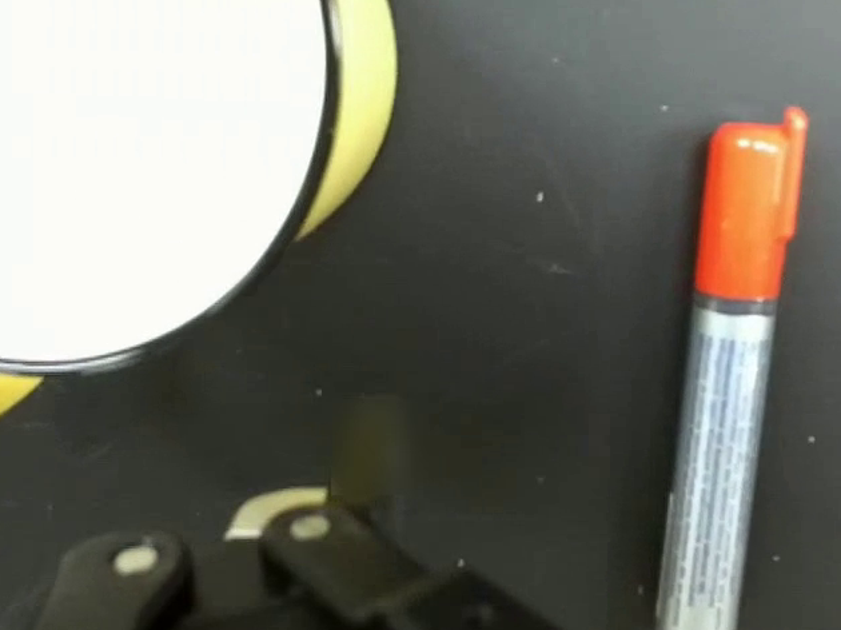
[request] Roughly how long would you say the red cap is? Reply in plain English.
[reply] Best guess, 1.4 inches.
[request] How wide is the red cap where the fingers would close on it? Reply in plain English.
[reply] Somewhere near 0.8 inches.
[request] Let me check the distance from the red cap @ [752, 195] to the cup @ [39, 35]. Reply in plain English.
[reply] I'd say 5.4 inches.
